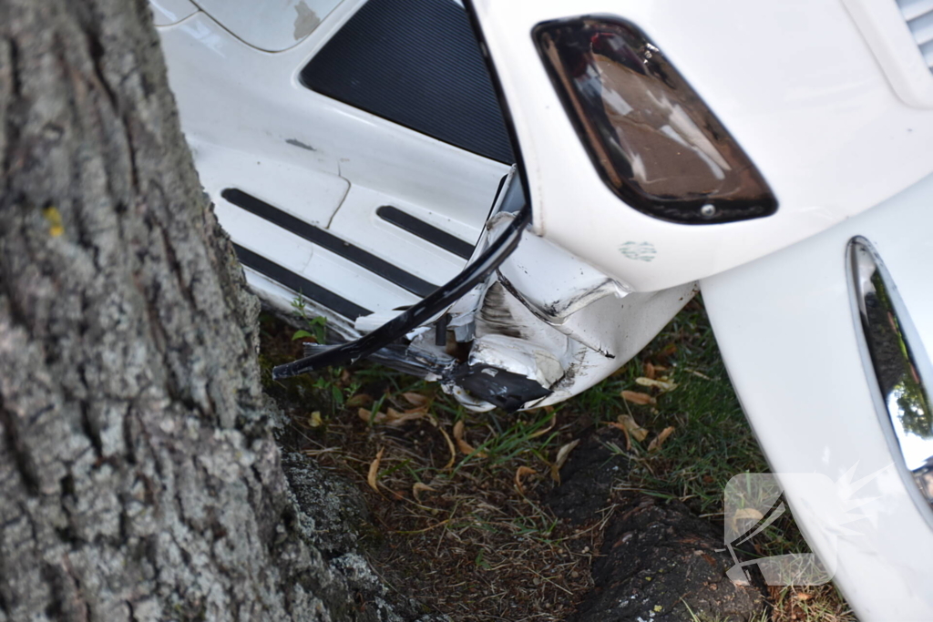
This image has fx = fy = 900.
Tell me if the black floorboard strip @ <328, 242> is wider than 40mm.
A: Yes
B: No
B
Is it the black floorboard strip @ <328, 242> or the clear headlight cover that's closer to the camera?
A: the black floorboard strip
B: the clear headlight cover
B
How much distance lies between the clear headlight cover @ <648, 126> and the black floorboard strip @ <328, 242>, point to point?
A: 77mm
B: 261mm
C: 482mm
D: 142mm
C
